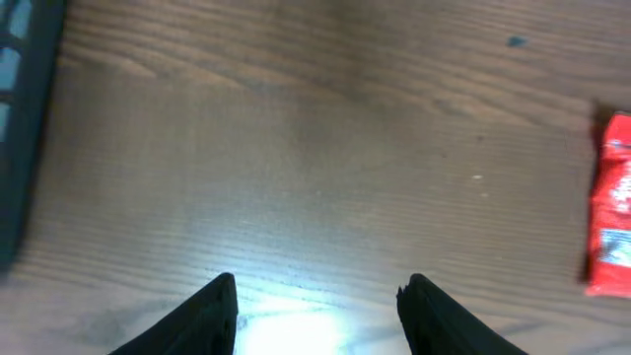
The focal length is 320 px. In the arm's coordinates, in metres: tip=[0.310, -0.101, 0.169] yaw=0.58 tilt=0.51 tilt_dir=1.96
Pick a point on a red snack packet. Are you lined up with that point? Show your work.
Red snack packet: pixel (609, 226)
Where the gripper would land: (294, 225)
Error right in the picture ≈ 0.282 m
Error up in the picture ≈ 0.000 m
Picture right, in the arm's axes = (cos(yaw), sin(yaw)) = (cos(0.58), sin(0.58)) = (0.836, 0.548)
Picture up, in the arm's axes = (-sin(yaw), cos(yaw)) = (-0.548, 0.836)
Move = error right · picture right + error up · picture up = 0.282 · (0.836, 0.548) + 0.000 · (-0.548, 0.836) = (0.236, 0.155) m
Target = tip + move = (0.310, -0.101) + (0.236, 0.155) = (0.546, 0.054) m
Distance to move = √(0.236² + 0.155²) = 0.282 m
Lined up (within 0.02 m)? 0.282 ≥ 0.02, so no
